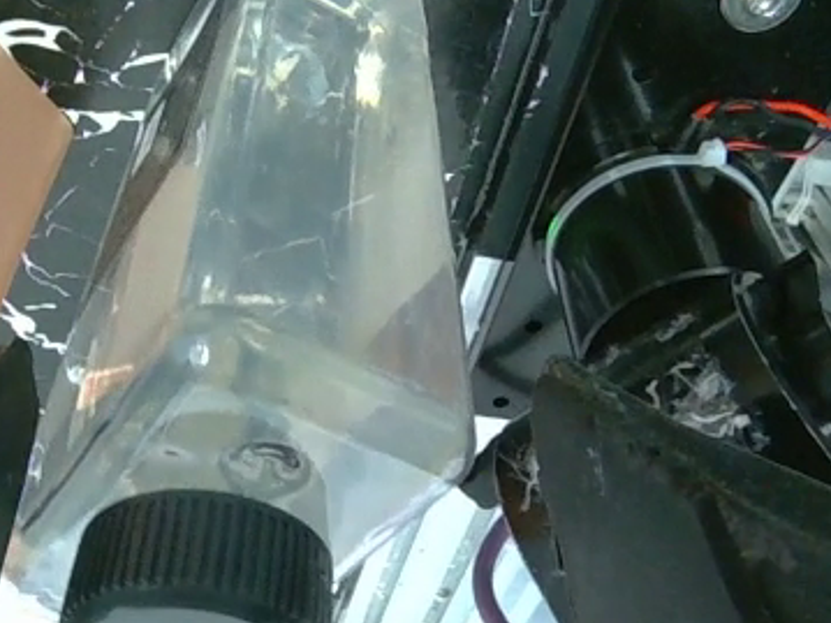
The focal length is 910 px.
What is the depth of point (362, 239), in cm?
13.7
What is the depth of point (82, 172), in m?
0.289
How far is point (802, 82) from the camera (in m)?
0.255
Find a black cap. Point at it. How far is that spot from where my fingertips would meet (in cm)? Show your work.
Where the fingertips would meet: pixel (280, 369), depth: about 14.9 cm
Black cap: pixel (197, 607), depth: about 10.8 cm
Forward = object depth - fingertip depth = 10.8 - 14.9 = -4.1 cm
Right of the fingertips: about -0.9 cm
Down from the fingertips: about 2.3 cm
Straight-line distance = sqrt(forward^2 + right^2 + down^2) = sqrt((-4.1)^2 + (-0.9)^2 + 2.3^2) = 4.8 cm
